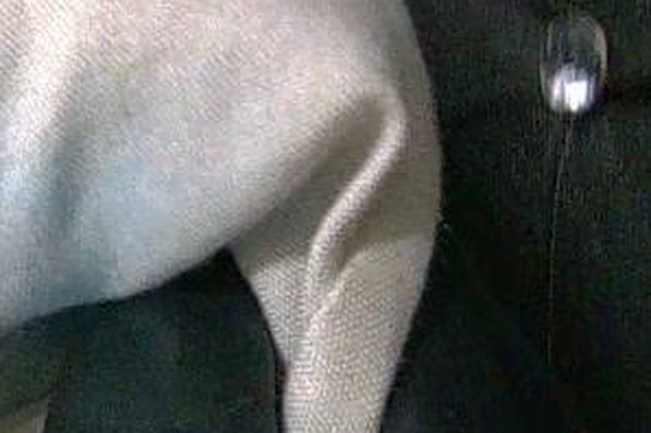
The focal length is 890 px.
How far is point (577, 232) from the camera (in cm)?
17.2
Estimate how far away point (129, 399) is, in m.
0.061
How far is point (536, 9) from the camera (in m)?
0.169
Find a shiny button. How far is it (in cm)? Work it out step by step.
Location: (577, 44)
Endpoints: (573, 12), (573, 114)
Size in pixels = 114 - 12 = 102 px
Actual size ≈ 1.9 cm
Distance = focal length · actual size / size in pixels = 890 · 1.9 / 102 = 16.6 cm
